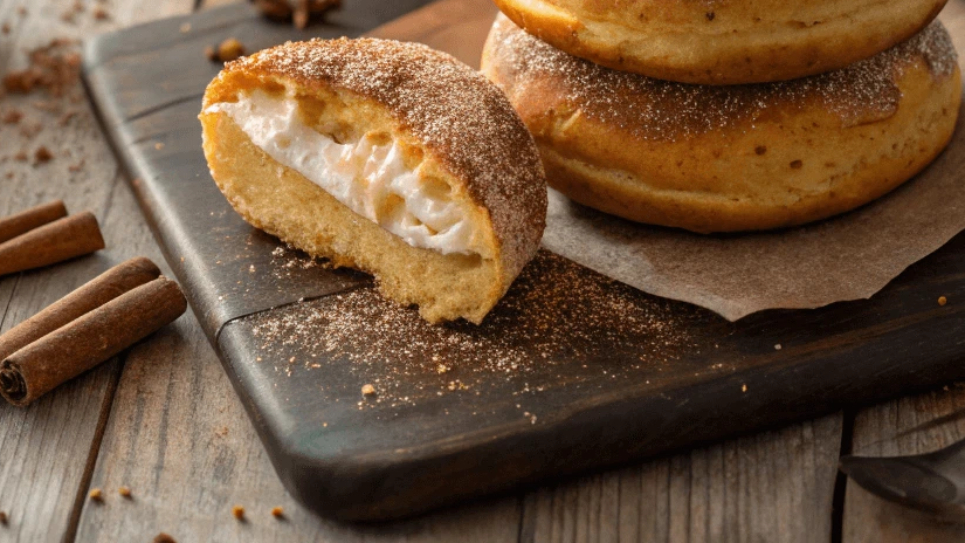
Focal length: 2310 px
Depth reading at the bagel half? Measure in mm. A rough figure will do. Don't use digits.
Four hundred twenty millimetres.

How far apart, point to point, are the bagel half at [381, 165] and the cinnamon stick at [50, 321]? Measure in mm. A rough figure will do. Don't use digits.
Sixty-seven millimetres.

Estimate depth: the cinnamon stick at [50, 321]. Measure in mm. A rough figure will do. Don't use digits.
Four hundred twenty-three millimetres.

